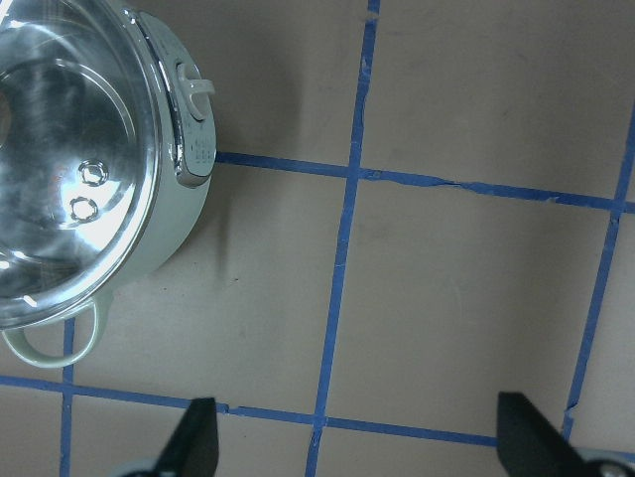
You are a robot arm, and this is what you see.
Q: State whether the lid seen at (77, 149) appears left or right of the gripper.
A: left
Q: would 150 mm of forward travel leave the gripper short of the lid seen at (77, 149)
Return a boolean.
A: True
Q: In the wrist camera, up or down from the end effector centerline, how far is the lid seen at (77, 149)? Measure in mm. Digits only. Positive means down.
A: -110
